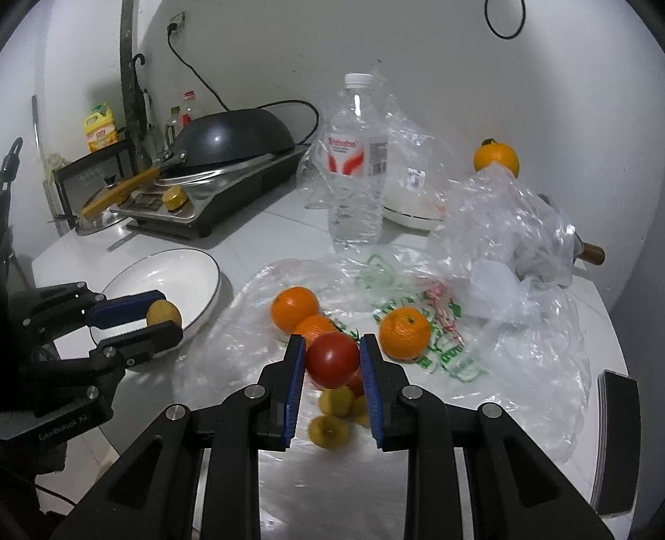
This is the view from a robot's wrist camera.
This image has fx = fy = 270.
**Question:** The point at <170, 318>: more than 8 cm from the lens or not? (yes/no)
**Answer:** Yes

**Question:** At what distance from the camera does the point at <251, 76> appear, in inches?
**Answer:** 23.2 in

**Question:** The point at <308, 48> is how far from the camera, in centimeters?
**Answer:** 49.5 cm

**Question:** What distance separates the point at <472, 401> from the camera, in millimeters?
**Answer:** 170 mm

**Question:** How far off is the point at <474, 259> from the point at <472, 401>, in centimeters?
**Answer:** 12.1 cm

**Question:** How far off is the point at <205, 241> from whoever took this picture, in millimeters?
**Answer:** 396 mm

